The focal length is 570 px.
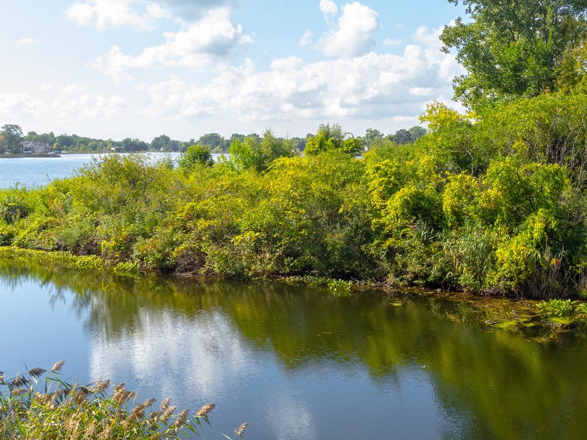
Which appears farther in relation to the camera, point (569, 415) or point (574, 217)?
point (574, 217)

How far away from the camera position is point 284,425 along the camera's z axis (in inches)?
306

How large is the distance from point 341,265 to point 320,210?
1.74 m

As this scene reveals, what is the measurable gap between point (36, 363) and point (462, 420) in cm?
734

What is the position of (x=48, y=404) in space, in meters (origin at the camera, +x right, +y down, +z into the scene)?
(-2.41, 1.82, 5.93)

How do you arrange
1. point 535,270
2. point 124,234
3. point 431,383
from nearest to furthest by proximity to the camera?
point 431,383 < point 535,270 < point 124,234

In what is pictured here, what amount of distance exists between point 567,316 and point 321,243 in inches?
287

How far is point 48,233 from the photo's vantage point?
75.8 ft

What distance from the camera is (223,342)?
1153 centimetres

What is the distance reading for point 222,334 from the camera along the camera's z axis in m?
12.1

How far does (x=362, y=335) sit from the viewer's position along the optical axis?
11.7 metres

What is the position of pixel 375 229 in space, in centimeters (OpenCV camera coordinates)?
(233, 26, 1592)

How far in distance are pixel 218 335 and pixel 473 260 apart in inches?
248

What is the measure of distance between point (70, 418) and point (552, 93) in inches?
792

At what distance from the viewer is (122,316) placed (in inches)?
541

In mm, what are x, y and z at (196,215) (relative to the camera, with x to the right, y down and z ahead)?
(-3091, -152, 18965)

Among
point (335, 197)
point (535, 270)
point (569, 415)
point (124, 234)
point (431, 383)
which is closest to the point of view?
point (569, 415)

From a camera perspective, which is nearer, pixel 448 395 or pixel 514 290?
pixel 448 395

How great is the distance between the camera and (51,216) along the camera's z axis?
24139mm

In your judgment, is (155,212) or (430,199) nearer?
(430,199)

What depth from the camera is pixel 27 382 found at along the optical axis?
6.29m

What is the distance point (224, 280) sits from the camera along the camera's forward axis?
17.7 metres

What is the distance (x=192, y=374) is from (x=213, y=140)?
5000 centimetres
